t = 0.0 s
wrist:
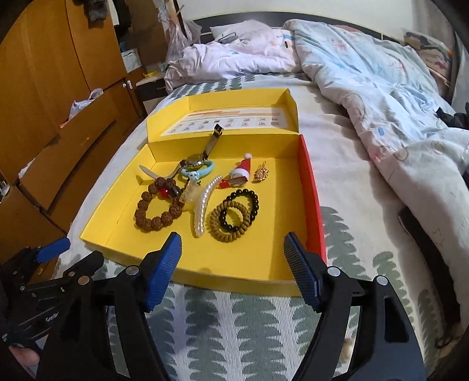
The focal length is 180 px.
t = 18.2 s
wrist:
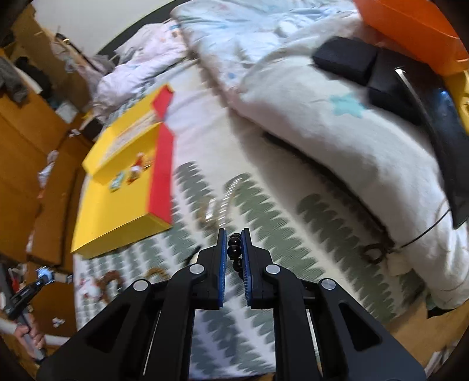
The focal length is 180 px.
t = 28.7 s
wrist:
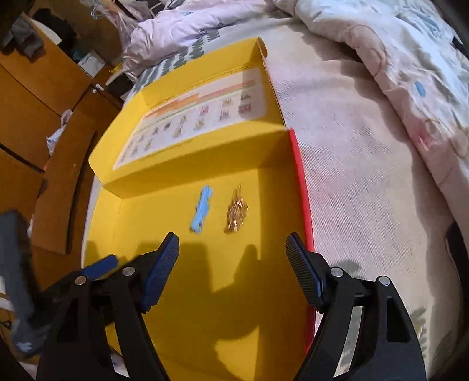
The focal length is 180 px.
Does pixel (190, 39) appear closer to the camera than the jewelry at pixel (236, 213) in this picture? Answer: no
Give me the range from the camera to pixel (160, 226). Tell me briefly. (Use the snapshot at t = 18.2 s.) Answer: That's 0.266 meters.
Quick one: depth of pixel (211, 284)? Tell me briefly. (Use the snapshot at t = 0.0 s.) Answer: Roughly 0.173 meters.
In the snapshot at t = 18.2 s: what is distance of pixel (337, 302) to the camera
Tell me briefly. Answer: About 0.053 meters.
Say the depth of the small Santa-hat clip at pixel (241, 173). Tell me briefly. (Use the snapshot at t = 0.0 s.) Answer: It's roughly 0.278 meters from the lens.
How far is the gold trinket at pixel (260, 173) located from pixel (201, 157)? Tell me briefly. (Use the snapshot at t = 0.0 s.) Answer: Close to 0.119 meters.
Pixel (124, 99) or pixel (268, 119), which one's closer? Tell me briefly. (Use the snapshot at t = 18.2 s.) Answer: Pixel (268, 119) is closer to the camera.
